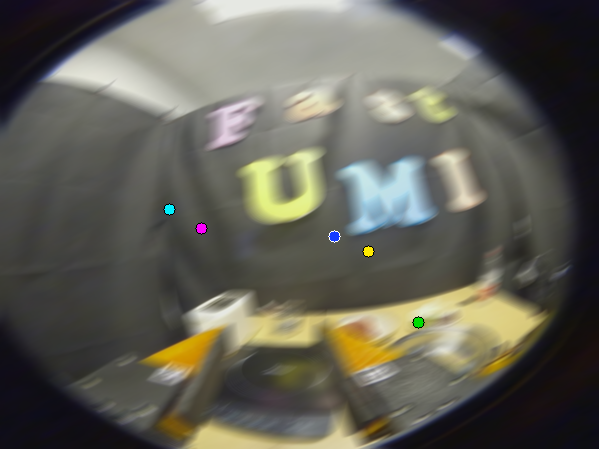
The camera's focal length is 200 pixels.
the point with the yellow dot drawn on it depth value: 815 millimeters
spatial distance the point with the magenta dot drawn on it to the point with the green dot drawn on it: 1047 millimeters
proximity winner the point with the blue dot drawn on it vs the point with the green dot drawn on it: the point with the green dot drawn on it
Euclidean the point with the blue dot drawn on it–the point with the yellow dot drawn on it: 166 millimeters
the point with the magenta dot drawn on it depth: 913 millimeters
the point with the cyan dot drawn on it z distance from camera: 928 millimeters
